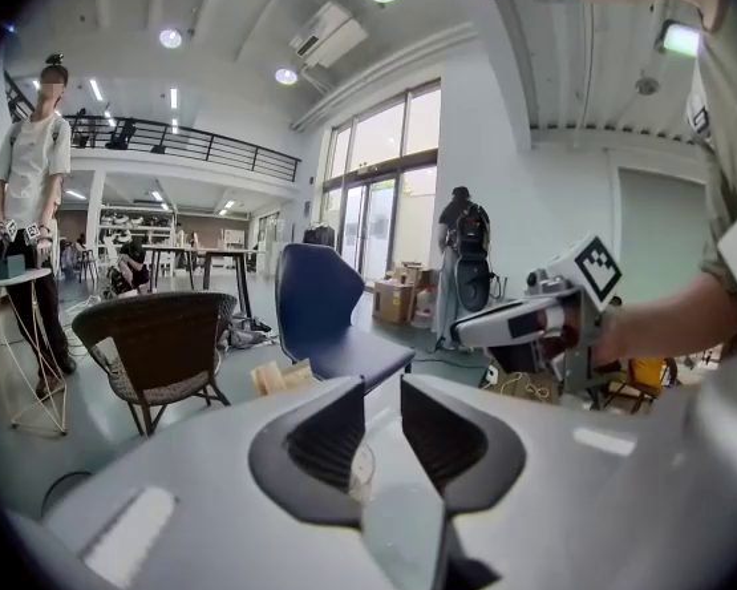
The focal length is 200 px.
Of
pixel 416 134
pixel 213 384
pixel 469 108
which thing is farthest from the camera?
pixel 416 134

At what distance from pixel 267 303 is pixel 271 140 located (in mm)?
4735

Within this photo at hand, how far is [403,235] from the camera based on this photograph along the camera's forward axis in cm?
352.5

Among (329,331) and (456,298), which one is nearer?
(329,331)

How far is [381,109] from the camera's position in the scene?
11.407 ft

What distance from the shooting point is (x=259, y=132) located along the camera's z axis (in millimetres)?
4076

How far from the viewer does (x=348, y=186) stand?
168.09 inches

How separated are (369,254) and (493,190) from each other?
2634 millimetres

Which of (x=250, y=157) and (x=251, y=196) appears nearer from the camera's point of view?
(x=250, y=157)

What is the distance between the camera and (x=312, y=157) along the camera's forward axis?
181.54 inches

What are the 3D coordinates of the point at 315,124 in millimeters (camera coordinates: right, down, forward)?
(-1605, -4790, 4511)

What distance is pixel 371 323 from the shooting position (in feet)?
8.38

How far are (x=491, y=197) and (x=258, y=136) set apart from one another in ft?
18.97

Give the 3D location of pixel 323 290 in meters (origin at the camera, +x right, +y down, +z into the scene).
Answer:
(-0.198, -0.020, 0.874)

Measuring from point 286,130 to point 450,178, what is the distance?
509.6 cm

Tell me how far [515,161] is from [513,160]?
0.04 meters

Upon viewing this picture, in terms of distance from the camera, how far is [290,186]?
5008mm

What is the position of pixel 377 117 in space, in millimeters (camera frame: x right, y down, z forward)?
(137, -4041, 3606)

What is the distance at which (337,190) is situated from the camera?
454.3 cm

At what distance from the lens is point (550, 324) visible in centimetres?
15.1

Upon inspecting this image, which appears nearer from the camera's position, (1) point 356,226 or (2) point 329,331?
(2) point 329,331

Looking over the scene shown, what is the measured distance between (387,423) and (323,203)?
5344 mm

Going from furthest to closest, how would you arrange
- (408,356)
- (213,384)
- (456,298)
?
(456,298)
(408,356)
(213,384)
